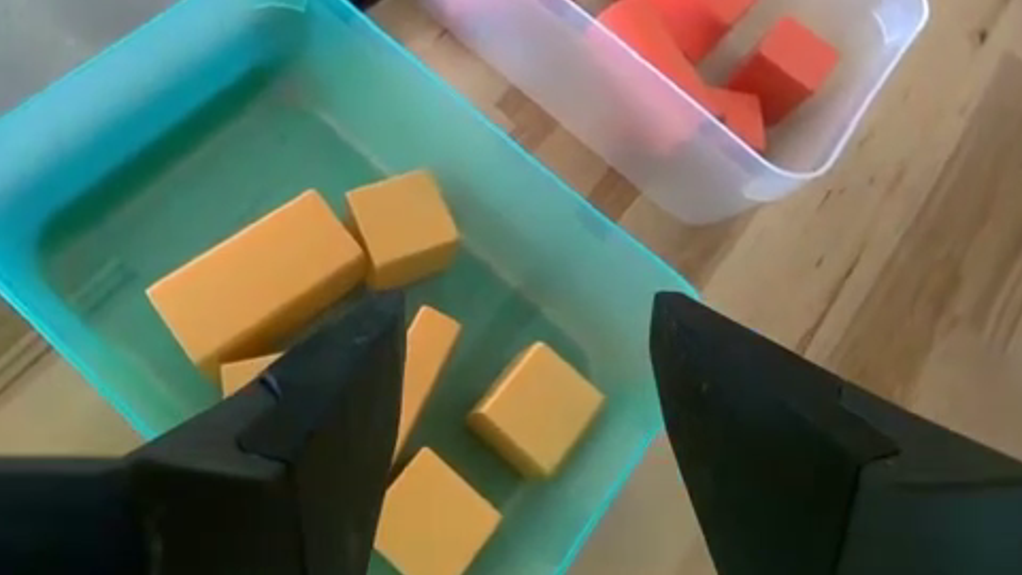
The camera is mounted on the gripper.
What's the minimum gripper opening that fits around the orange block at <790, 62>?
3.7 centimeters
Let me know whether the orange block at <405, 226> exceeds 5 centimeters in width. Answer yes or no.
no
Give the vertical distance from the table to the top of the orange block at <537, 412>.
3.1 centimeters
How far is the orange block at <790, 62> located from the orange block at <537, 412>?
18.9 centimeters
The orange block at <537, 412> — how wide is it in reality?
3.2 centimeters
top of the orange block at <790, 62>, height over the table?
3.0 centimeters
